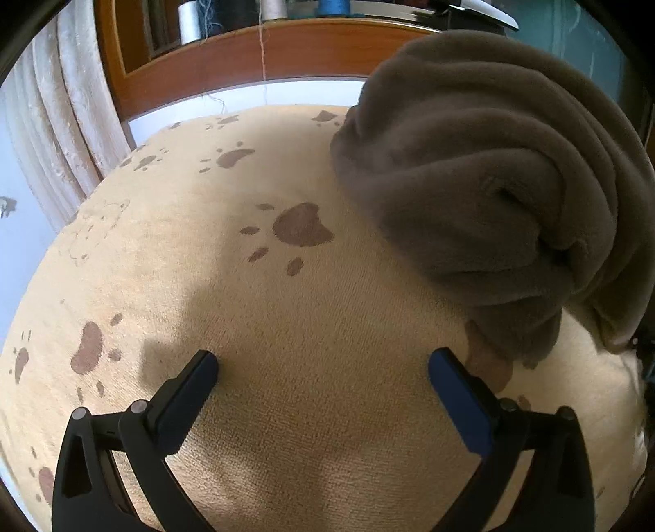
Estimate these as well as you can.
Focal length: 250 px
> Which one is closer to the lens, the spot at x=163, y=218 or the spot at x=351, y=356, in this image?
spot at x=351, y=356
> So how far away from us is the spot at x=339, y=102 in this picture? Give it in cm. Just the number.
34.4
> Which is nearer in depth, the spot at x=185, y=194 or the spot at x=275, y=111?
spot at x=185, y=194
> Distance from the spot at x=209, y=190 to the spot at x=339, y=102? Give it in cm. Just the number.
29.0
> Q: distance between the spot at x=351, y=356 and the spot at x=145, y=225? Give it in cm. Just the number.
19.5
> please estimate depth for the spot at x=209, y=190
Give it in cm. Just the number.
19.6
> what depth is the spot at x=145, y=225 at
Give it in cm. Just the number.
17.2
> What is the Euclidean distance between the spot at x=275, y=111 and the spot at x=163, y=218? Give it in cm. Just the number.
26.5
